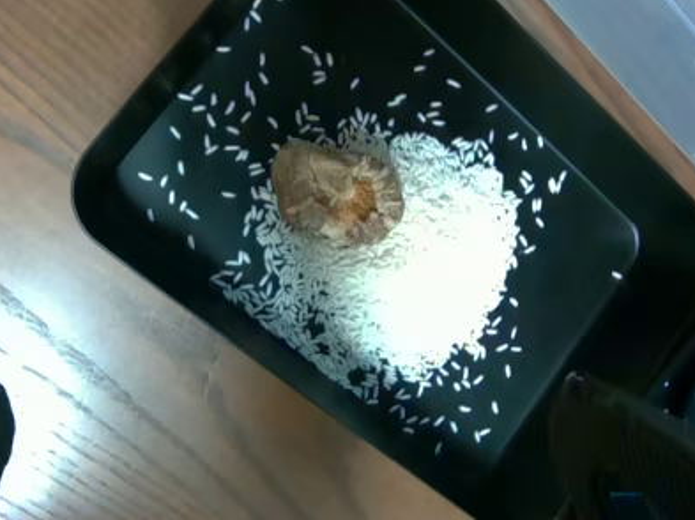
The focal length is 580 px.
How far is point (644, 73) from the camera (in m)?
0.297
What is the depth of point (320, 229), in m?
0.264
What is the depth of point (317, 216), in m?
0.259
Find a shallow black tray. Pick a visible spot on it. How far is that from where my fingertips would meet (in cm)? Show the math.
Where the fingertips would meet: pixel (277, 405), depth ≈ 9.5 cm
Shallow black tray: pixel (391, 7), depth ≈ 28.0 cm
Ahead = object depth - fingertip depth = 28.0 - 9.5 = 18.5 cm
Right of the fingertips ≈ 5.4 cm
Down from the fingertips ≈ -12.9 cm
Total distance = √(ahead² + right² + down²) = √(18.5² + 5.4² + (-12.9)²) = 23.2 cm
